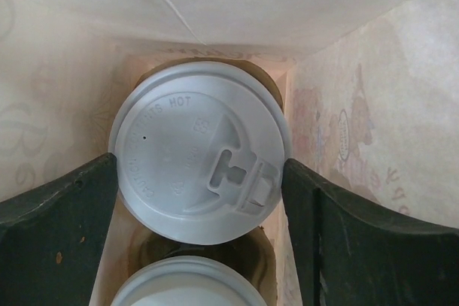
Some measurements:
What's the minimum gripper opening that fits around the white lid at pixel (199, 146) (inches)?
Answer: 3.1 in
